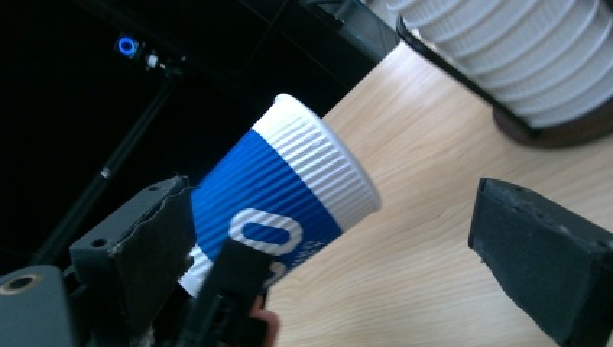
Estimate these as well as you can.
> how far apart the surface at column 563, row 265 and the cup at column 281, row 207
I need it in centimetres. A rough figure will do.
9 cm
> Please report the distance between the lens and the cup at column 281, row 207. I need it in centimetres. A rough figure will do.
13 cm
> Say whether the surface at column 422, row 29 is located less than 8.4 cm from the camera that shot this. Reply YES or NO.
NO
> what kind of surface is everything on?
a light wood-look tabletop
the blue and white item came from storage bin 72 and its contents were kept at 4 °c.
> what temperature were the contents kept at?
4 °c
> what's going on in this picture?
a tilted view past dark gripper jaws shows a blue and white cup, with a white ribbed object on a dark stand at the upper right.
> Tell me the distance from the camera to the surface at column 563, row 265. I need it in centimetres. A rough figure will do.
6 cm
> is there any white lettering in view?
yes, there's some white lettering on a blue band.
